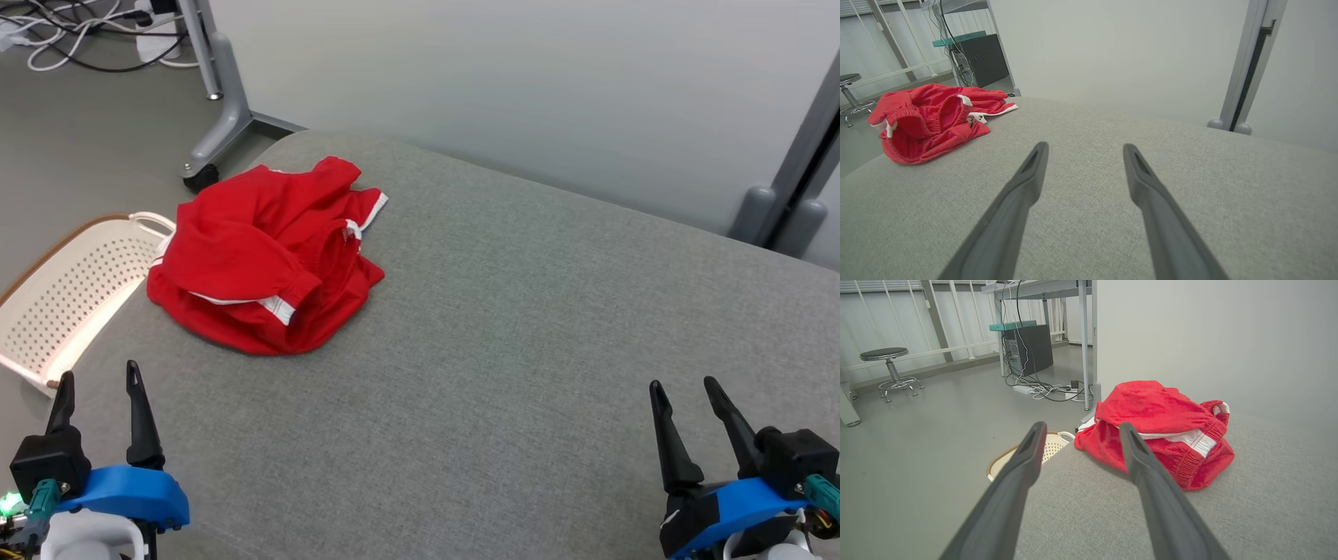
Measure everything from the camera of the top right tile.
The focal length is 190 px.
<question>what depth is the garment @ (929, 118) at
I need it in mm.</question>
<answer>329</answer>
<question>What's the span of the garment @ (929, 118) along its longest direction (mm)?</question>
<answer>243</answer>
